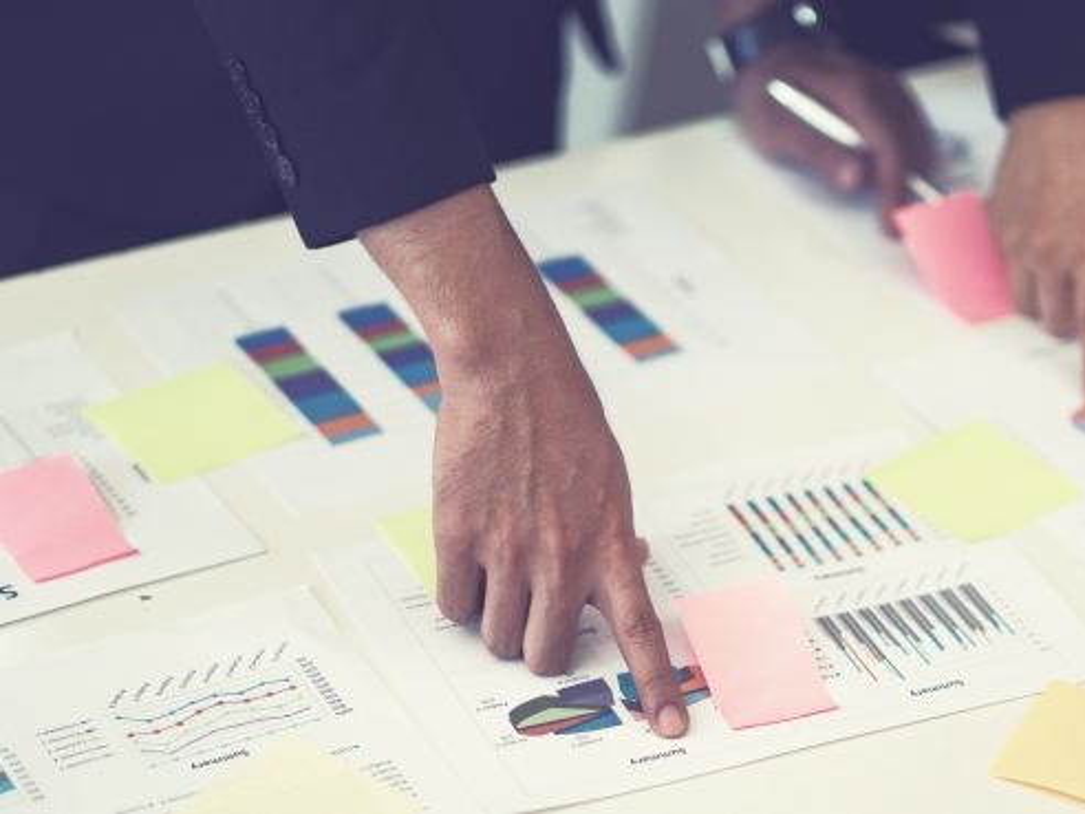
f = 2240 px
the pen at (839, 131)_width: 0.4 inches
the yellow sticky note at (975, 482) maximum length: 3.5 inches
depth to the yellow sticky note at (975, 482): 35.8 inches
